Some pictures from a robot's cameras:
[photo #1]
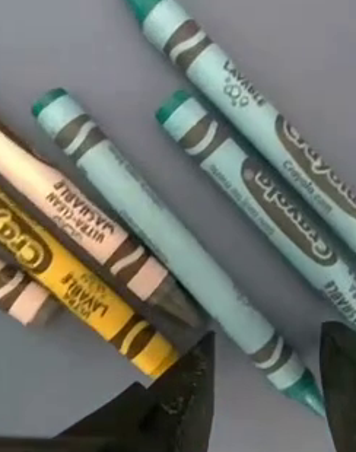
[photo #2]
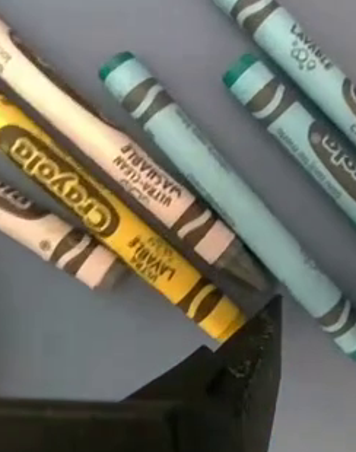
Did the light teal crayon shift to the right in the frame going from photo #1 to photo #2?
yes

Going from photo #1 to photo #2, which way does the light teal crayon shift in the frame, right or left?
right

